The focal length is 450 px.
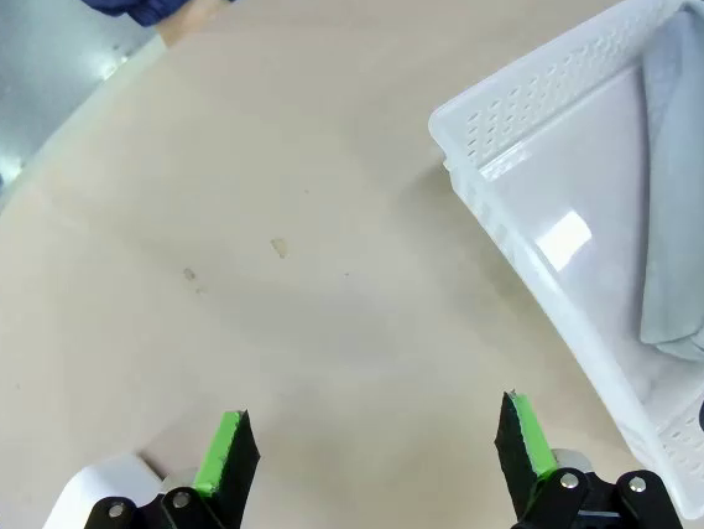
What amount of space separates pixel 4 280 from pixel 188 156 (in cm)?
20.3

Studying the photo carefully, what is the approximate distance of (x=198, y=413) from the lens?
10.04 inches

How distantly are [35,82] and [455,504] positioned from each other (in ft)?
5.902

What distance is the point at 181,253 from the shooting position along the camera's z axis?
0.274 metres

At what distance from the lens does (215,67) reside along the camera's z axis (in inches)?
11.63

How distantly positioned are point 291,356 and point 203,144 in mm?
153

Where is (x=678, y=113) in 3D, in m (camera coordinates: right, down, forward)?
(0.196, -0.092, 0.208)

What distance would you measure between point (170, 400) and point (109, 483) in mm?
71

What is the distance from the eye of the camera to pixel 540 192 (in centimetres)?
24.3

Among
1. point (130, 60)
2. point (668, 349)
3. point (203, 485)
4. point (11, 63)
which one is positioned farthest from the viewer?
point (130, 60)

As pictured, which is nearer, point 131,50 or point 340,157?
point 340,157

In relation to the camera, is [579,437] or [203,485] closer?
[203,485]

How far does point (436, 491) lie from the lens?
0.227 meters

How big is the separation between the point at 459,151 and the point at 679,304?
0.476 feet

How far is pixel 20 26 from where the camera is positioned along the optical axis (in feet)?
3.534

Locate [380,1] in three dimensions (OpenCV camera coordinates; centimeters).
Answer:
(2.1, -18.8, 28.4)

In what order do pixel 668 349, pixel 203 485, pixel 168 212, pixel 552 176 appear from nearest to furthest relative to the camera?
pixel 203 485 → pixel 668 349 → pixel 552 176 → pixel 168 212

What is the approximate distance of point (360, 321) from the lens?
0.818 feet

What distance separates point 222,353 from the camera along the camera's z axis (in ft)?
0.849

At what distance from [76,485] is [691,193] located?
37.3 cm

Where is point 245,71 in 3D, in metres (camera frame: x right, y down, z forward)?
(-0.074, -0.136, 0.290)

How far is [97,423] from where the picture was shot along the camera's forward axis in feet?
0.869

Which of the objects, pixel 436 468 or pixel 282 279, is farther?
pixel 282 279
